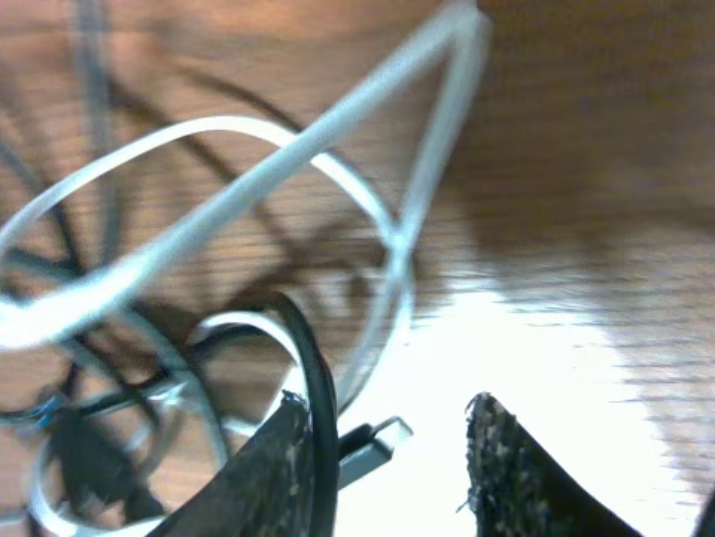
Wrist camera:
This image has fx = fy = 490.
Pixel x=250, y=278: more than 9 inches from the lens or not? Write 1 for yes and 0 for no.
0
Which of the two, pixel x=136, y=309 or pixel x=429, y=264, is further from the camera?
pixel x=136, y=309
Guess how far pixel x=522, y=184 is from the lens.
4.4 inches
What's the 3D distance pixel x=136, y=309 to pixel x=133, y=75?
2.8 inches
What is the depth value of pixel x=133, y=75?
5.4 inches
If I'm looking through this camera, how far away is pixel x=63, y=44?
5.6 inches
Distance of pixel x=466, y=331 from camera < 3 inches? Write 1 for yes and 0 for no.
0
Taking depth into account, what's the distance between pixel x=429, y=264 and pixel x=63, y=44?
4.8 inches
